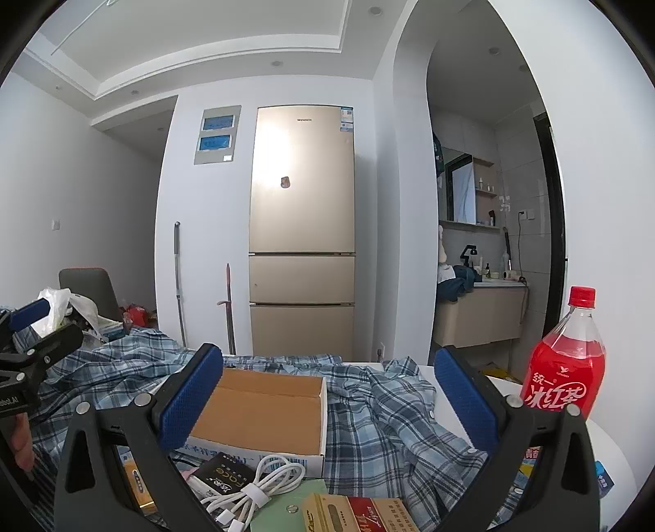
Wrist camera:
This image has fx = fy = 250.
Camera-to-blue plaid shirt at (381, 413) range?
Options: 1.5 ft | 1.0 ft
=> 1.0 ft
Give an estimate of the distance between the blue plaid shirt at (381, 413) and the black packet at (223, 477).
Options: 1.1 ft | 0.7 ft
=> 0.7 ft
Which one is closer up, the black packet at (223, 477) or the spot at pixel (221, 92)?
Options: the black packet at (223, 477) | the spot at pixel (221, 92)
=> the black packet at (223, 477)
